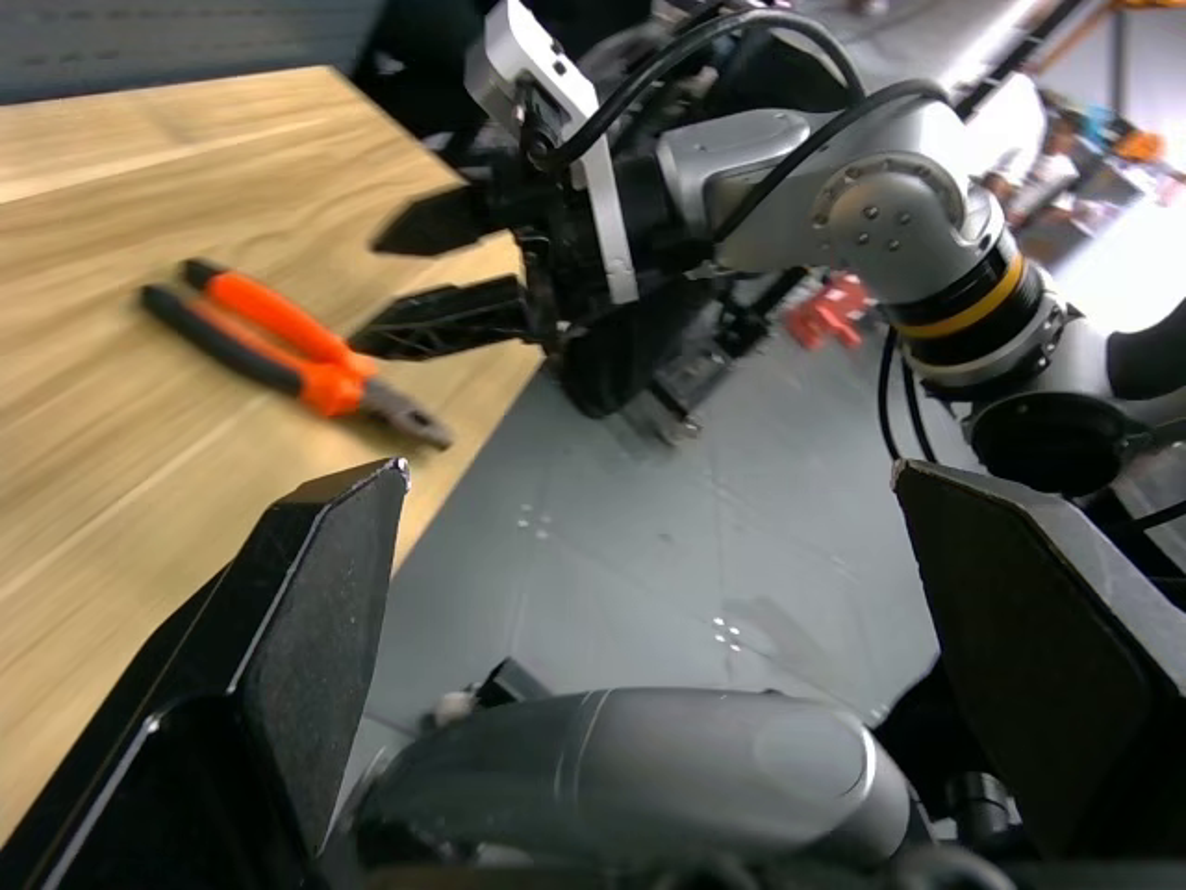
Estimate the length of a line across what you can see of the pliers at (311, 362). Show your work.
Real size: about 13.6 cm
Edges: (196, 298), (450, 439)
Apparent size = sqrt((450 - 196)^2 + (439 - 298)^2) = 291 px
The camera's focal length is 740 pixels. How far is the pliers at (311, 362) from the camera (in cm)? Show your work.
Depth = focal length * real size / apparent size = 740 * 13.6 / 291 = 34.6 cm
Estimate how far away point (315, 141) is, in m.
0.506
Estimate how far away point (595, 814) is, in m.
0.380
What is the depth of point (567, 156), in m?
0.266
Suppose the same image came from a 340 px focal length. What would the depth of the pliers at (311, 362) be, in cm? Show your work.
Depth = focal length * real size / apparent size = 340 * 13.6 / 291 = 15.9 cm
